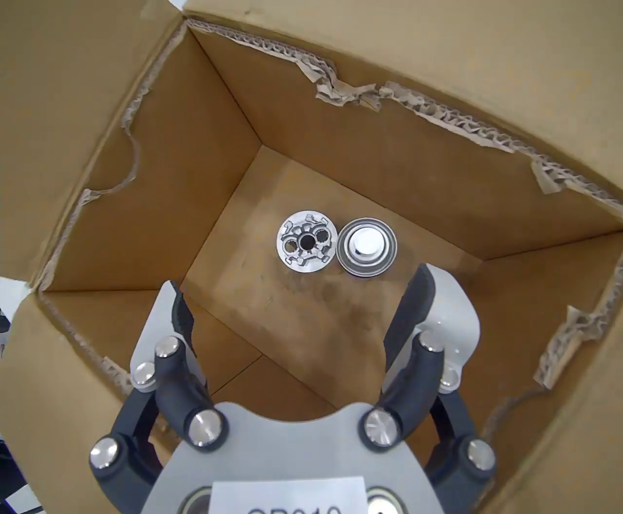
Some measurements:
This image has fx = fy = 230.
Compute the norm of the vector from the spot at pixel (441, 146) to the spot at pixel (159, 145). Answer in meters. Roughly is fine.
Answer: Approximately 0.20 meters.
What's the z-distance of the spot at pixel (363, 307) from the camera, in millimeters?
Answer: Maybe 251 millimeters.
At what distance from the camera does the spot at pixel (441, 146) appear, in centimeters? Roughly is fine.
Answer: I'd estimate 12 centimeters.
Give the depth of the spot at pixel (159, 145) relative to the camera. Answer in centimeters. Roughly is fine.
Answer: Close to 18 centimeters.
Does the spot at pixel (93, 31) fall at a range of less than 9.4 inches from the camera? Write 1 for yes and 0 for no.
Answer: 1
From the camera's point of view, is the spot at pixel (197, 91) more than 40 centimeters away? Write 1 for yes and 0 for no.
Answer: 0
